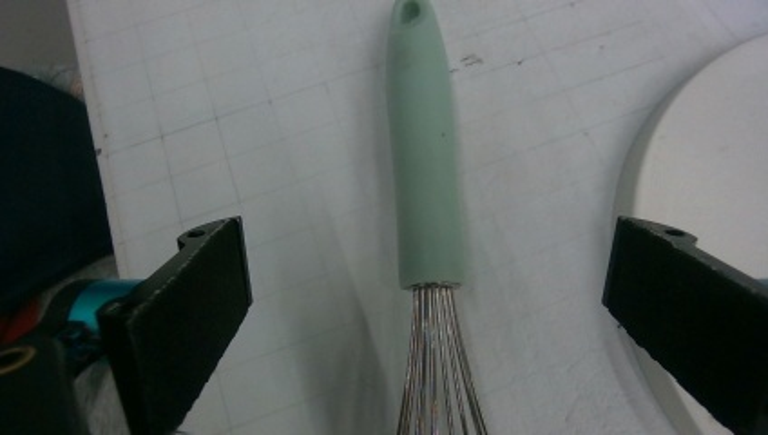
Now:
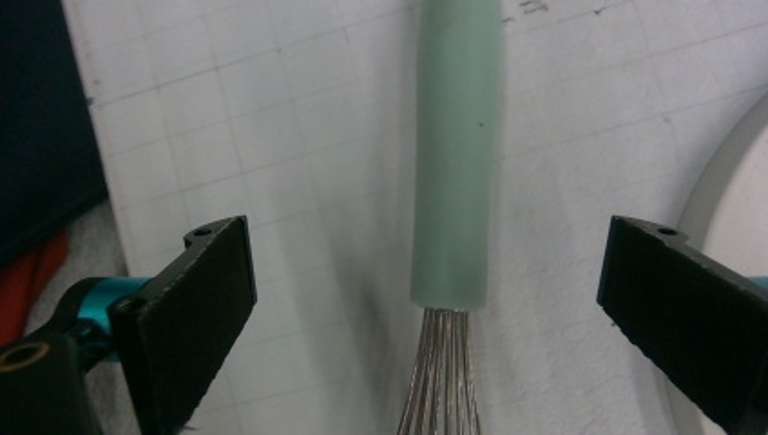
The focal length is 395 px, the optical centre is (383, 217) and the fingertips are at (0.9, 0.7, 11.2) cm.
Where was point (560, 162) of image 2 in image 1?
[511, 171]
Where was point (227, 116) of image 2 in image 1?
[225, 156]
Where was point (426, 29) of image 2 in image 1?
[392, 73]
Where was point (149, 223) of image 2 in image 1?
[148, 254]
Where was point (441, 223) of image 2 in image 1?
[419, 213]
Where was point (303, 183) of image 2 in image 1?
[294, 206]
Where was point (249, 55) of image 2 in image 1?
[244, 106]
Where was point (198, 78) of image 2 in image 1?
[199, 127]
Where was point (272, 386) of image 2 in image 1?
[269, 403]
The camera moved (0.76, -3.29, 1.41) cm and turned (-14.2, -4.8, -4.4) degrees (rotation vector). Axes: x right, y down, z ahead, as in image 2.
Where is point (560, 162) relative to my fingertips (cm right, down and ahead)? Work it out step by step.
Same point in image 1: (511, 171)
Lens distortion: small
Without the rotation = (511, 171) rotated by (14.2, 4.8, 4.4) degrees = (565, 76)
Disparity in y = 76 - 162 = -86 px
Pixels from centre = 76 - 217 = -141 px
Depth = (focal length * move down - pixels from centre * move ahead) / disparity = (395 * (-3.29) - (-141) * 1.41) / (-86) = (-1299.55 - (-198.81)) / (-86) = -1100.74 / (-86) = 12.8 cm
Right of the camera = (x - centre x) * depth / focal length = (560 - 383) * 12.8 / 395 = 5.7 cm
Down from the camera = (y - centre y) * depth / focal length = (162 - 217) * 12.8 / 395 = -1.8 cm
Offset = (right, down, depth) - fingertips = (5.7, -1.8, 12.8) - (0.9, 0.7, 11.2) = (4.8, -2.5, 1.6) cm
Between the fingers? no
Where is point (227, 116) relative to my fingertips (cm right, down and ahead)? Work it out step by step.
Same point in image 1: (225, 156)
Lens distortion: small
Without the rotation = (225, 156) rotated by (14.2, 4.8, 4.4) degrees = (261, 41)
Disparity in y = 41 - 116 = -75 px
Pixels from centre = 41 - 217 = -176 px
Depth = (focal length * move down - pixels from centre * move ahead) / disparity = (395 * (-3.29) - (-176) * 1.41) / (-75) = (-1299.55 - (-248.16)) / (-75) = -1051.39 / (-75) = 14.0 cm
Right of the camera = (x - centre x) * depth / focal length = (227 - 383) * 14.0 / 395 = -5.5 cm
Down from the camera = (y - centre y) * depth / focal length = (116 - 217) * 14.0 / 395 = -3.6 cm
Offset = (right, down, depth) - fingertips = (-5.5, -3.6, 14.0) - (0.9, 0.7, 11.2) = (-6.4, -4.3, 2.8) cm
Between the fingers? no
